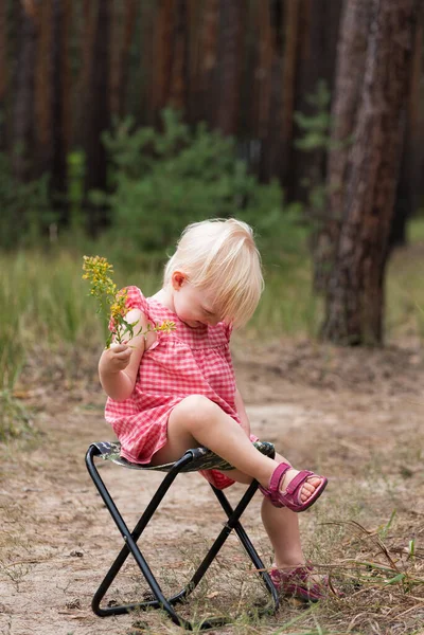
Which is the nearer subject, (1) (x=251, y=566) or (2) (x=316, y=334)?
(1) (x=251, y=566)

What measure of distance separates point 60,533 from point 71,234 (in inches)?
365

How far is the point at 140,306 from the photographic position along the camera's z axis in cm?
293

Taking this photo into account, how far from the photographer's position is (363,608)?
2.69 metres

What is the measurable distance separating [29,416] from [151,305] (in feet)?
7.23

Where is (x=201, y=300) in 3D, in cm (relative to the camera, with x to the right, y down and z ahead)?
(-3, -5, 288)

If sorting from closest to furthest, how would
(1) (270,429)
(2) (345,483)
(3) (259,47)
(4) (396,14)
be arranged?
1. (2) (345,483)
2. (1) (270,429)
3. (4) (396,14)
4. (3) (259,47)

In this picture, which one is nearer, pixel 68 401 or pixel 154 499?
pixel 154 499

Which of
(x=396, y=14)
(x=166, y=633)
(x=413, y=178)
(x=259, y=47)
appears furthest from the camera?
(x=413, y=178)

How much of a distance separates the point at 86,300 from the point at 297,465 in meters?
2.54

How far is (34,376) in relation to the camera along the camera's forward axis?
600 centimetres

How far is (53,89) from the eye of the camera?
15.9m

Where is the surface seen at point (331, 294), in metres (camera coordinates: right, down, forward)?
(0.95, -0.18, 7.61)

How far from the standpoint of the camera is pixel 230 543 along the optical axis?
12.1 ft

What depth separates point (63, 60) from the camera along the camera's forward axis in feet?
52.3

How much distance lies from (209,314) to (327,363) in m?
4.26

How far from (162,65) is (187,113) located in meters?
1.90

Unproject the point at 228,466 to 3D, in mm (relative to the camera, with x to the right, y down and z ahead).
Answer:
(48, 431, 2773)

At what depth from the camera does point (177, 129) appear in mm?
10211

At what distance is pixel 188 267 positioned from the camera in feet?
9.43

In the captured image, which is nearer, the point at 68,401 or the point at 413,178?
the point at 68,401

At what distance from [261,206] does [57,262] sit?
3.87 meters

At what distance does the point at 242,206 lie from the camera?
40.6ft
